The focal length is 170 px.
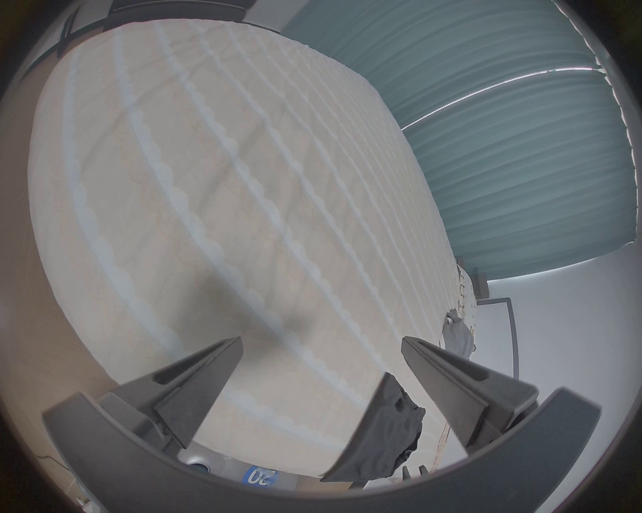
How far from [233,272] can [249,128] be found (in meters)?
0.18

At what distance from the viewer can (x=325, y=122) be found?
0.29 meters

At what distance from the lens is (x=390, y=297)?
1.052ft

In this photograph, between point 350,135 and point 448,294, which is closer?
point 350,135

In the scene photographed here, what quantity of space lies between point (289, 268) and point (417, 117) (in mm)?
1600

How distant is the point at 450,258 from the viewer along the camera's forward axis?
1.02 metres

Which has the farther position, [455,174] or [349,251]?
[455,174]

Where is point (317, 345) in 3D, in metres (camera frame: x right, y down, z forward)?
(-0.004, 0.104, 0.191)

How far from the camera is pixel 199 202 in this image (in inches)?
5.22

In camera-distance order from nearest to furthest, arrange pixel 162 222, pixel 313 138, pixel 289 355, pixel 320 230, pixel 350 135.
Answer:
1. pixel 162 222
2. pixel 289 355
3. pixel 320 230
4. pixel 313 138
5. pixel 350 135

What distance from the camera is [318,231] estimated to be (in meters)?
0.23

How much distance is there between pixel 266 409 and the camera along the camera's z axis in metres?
0.13

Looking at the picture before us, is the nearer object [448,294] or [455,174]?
[448,294]

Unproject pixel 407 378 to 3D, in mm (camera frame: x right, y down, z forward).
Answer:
(204, 289, 332)

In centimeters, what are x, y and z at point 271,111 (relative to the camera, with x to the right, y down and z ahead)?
(-7.3, -21.3, 20.3)

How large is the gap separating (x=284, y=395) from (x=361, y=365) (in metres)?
0.13

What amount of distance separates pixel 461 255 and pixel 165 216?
2.08 m

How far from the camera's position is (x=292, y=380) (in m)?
0.16

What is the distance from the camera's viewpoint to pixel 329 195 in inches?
9.99

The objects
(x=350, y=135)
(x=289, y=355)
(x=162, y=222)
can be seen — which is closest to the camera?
(x=162, y=222)

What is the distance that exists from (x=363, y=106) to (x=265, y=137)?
1.812 ft

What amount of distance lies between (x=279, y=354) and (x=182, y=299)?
10.4 cm

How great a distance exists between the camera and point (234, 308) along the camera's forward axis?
14.0 cm
